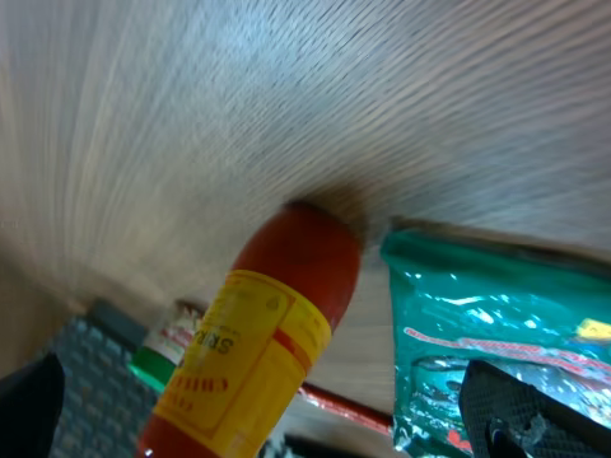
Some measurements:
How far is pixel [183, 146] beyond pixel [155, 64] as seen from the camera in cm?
4

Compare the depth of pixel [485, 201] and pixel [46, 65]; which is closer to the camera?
pixel [485, 201]

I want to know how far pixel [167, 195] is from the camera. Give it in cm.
28

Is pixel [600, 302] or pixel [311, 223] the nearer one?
pixel [600, 302]

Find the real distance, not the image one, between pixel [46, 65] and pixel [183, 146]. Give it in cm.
10

